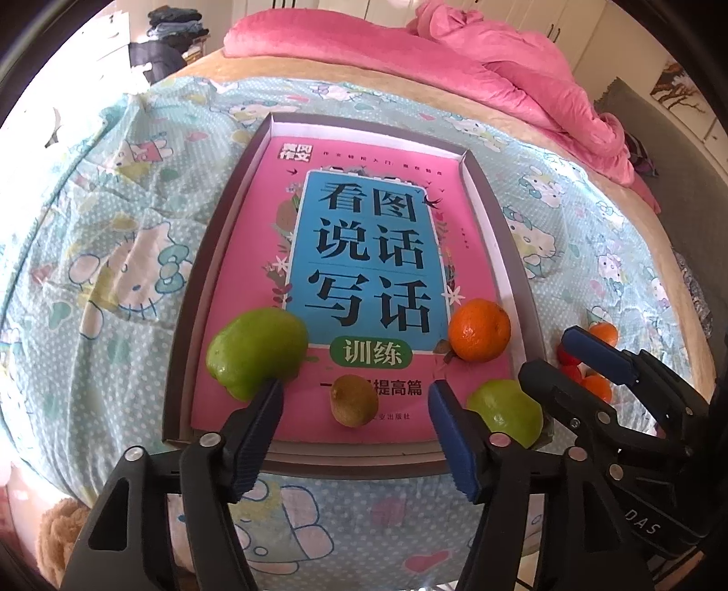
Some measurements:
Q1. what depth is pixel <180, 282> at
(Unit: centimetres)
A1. 16.1 centimetres

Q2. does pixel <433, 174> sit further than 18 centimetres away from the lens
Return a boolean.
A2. true

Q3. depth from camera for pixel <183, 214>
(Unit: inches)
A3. 7.4 inches

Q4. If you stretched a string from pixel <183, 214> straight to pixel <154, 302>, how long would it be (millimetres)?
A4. 82 millimetres

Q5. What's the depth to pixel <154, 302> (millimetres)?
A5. 151 millimetres

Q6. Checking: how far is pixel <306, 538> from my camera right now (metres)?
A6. 0.119 metres

